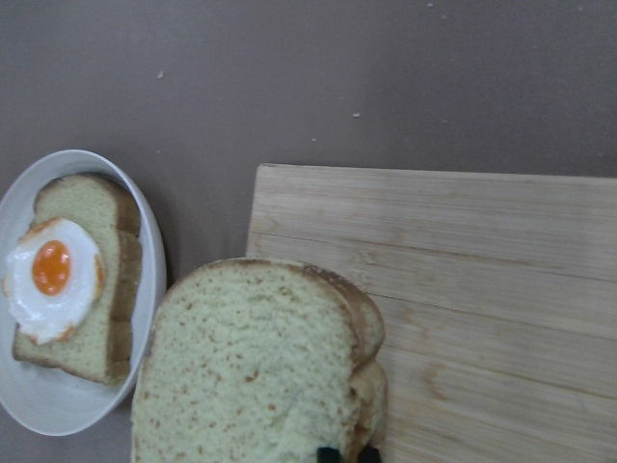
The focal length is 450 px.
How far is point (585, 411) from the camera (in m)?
0.18
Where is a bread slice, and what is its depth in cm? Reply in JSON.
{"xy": [260, 370], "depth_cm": 14.4}
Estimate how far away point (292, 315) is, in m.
0.15
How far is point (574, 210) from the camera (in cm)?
18.7
